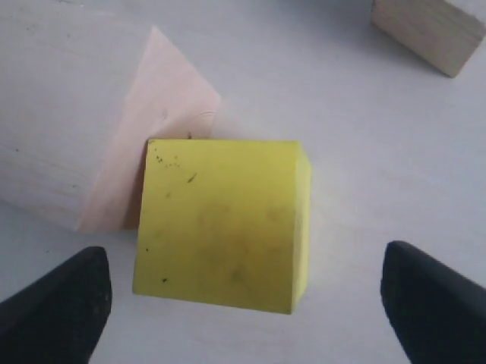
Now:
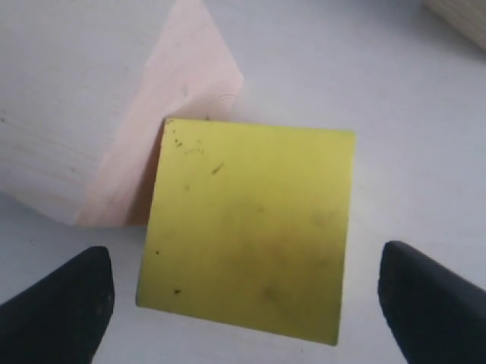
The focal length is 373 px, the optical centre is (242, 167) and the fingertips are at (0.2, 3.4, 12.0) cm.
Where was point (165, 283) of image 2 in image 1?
[154, 274]
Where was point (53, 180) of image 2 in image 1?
[59, 196]
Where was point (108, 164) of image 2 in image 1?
[101, 180]
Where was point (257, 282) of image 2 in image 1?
[226, 268]
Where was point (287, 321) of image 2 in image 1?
[250, 298]
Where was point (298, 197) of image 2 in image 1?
[256, 197]
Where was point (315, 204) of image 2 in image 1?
[269, 202]
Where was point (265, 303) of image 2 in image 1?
[233, 284]
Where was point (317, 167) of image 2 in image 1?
[270, 172]
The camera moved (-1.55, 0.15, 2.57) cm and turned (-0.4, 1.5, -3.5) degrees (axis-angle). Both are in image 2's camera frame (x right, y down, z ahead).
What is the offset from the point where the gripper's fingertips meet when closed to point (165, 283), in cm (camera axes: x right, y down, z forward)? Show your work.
Same point in image 1: (154, 274)
Lens distortion: small
With the camera's turn undone = (154, 274) rotated by (0.4, -1.5, 3.5) degrees = (137, 266)
Shift in x = 137 − 165 = -28 px
Pixels from centre = 137 − 242 = -105 px
Depth = (focal length × move right − pixels from centre × move ahead) / shift = (373 × (-1.55) − (-105) × 2.57) / (-28) = (-578.15 − (-269.85)) / (-28) = -308.3 / (-28) = 11.0 cm
Right of the camera = (x − centre x) × depth / focal length = (165 − 242) × 11.0 / 373 = -2.3 cm
Down from the camera = (y − centre y) × depth / focal length = (283 − 167) × 11.0 / 373 = 3.4 cm
Offset = (right, down, depth) − fingertips = (-2.3, 3.4, 11.0) − (0.2, 3.4, 12.0) = (-2.5, 0.0, -1.0) cm
Would the fingertips close on that exact spot? maybe
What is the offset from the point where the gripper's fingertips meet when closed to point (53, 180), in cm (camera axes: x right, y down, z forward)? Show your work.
Same point in image 1: (59, 196)
Lens distortion: small
With the camera's turn undone = (59, 196) rotated by (0.4, -1.5, 3.5) degrees = (45, 182)
Shift in x = 45 − 53 = -8 px, too small to triangulate
Estimated depth ≈ 10.5 cm
Right of the camera = (x − centre x) × depth / focal length = (53 − 242) × 10.5 / 373 = -5.3 cm
Down from the camera = (y − centre y) × depth / focal length = (180 − 167) × 10.5 / 373 = 0.4 cm
Offset = (right, down, depth) − fingertips = (-5.3, 0.4, 10.5) − (0.2, 3.4, 12.0) = (-5.5, -3.0, -1.5) cm
Would the fingertips close on that exact spot? no
